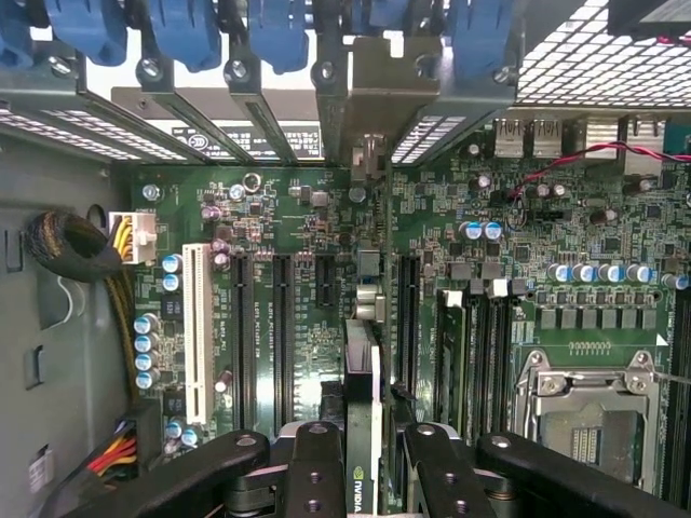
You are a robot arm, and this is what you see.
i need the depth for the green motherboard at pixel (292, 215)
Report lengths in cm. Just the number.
20.9

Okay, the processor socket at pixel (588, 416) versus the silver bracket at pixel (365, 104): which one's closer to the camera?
silver bracket

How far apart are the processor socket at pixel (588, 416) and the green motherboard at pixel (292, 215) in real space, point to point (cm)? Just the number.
18.4

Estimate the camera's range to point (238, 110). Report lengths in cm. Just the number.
11.8

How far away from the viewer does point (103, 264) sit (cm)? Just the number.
16.1

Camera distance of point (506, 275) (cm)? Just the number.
21.3

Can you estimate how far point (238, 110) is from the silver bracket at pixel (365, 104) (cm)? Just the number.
3.7

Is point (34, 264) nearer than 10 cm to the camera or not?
no

